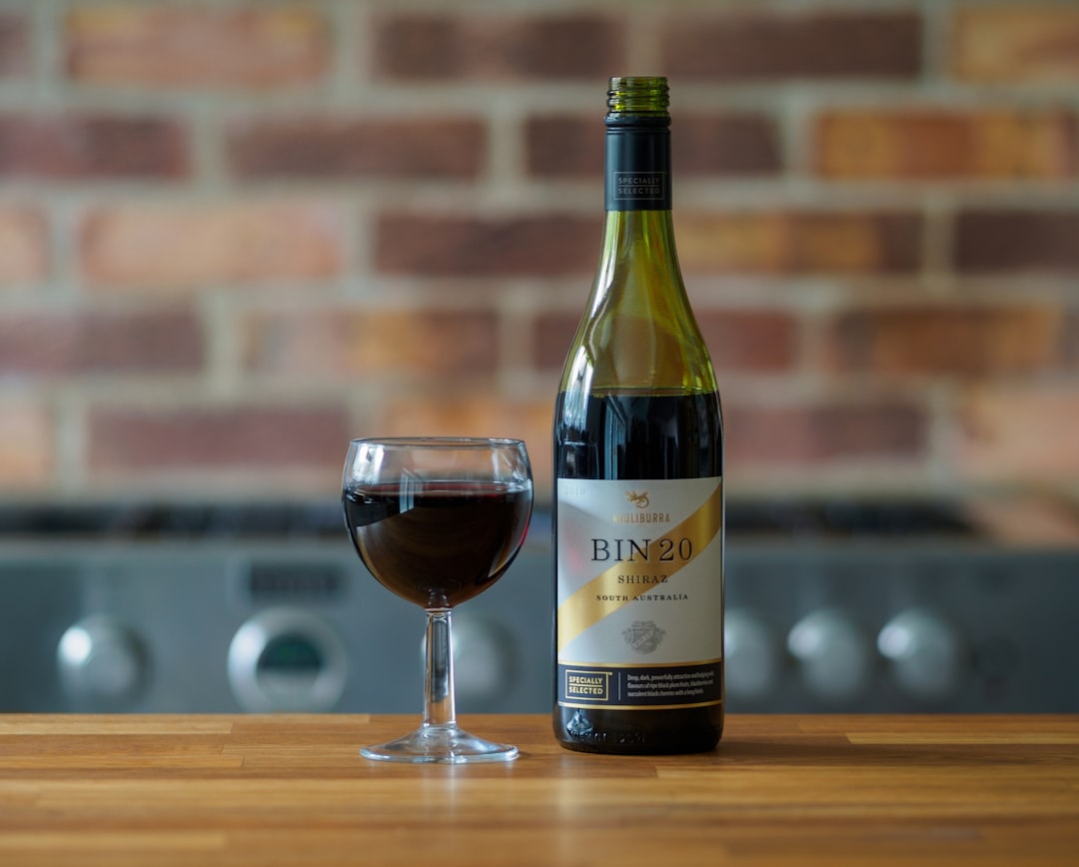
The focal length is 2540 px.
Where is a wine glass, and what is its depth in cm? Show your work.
Pixel: (439, 556)
Endpoints: (435, 436), (442, 760)
Size in pixels = √((442 − 435)² + (760 − 436)²) = 324 px
Actual size ≈ 14.4 cm
Depth = focal length × actual size ÷ size in pixels = 2540 × 14.4 ÷ 324 = 112.9 cm
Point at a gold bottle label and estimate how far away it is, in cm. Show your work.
Pixel: (638, 592)
Endpoints: (638, 704), (641, 482)
Size in pixels = √((641 − 638)² + (704 − 482)²) = 222 px
Actual size ≈ 9.8 cm
Depth = focal length × actual size ÷ size in pixels = 2540 × 9.8 ÷ 222 = 112.1 cm
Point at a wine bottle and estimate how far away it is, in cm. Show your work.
Pixel: (639, 475)
Endpoints: (639, 82), (639, 750)
Size in pixels = 750 − 82 = 668 px
Actual size ≈ 29.9 cm
Depth = focal length × actual size ÷ size in pixels = 2540 × 29.9 ÷ 668 = 113.7 cm
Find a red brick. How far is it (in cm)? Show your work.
Pixel: (793, 45)
Endpoints: (661, 48), (920, 45)
Size in pixels = √((920 − 661)² + (48 − 45)²) = 259 px
Actual size ≈ 20.9 cm
Depth = focal length × actual size ÷ size in pixels = 2540 × 20.9 ÷ 259 = 205.0 cm
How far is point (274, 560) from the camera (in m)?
1.723
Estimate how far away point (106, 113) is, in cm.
204.8
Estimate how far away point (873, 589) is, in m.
1.722
